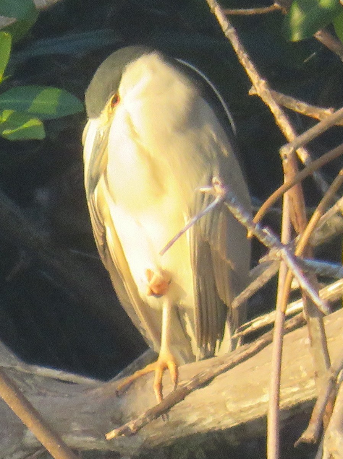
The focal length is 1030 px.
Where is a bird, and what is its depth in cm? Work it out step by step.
Position in the image: (159, 202)
Edge pixels: (135, 48), (176, 384)
Apparent span = sqrt((176 - 135)^2 + (384 - 48)^2) = 338 px
Actual span: about 43.0 cm
Depth = focal length * actual span / apparent span = 1030 * 43.0 / 338 = 131.0 cm
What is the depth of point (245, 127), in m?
1.560
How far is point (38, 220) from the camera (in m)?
1.588
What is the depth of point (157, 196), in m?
1.299
